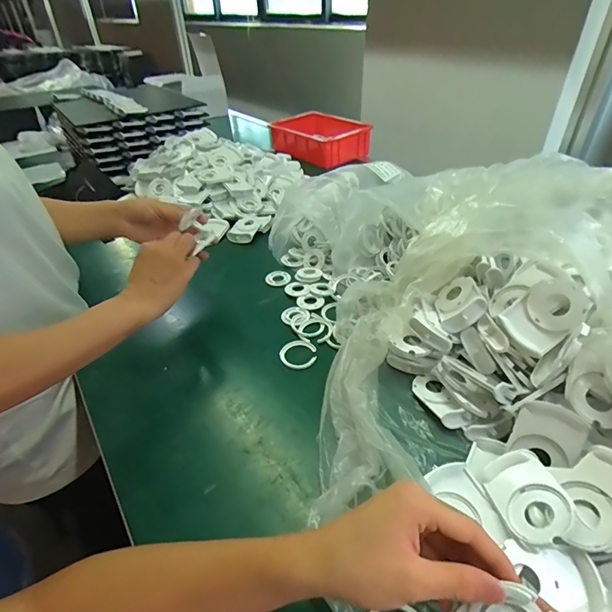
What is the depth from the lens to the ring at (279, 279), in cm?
70.2
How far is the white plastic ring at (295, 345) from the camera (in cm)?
55.2
